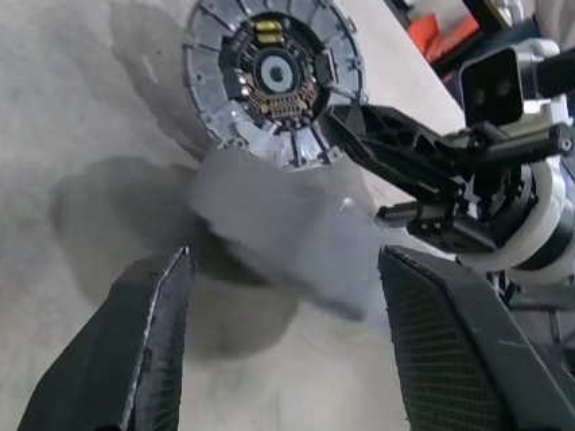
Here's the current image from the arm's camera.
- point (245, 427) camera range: 16.1 centimetres.
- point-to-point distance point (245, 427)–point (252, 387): 1.3 centimetres.
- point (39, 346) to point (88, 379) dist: 7.4 centimetres.
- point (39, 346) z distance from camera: 12.5 centimetres.
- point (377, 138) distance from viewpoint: 24.0 centimetres.
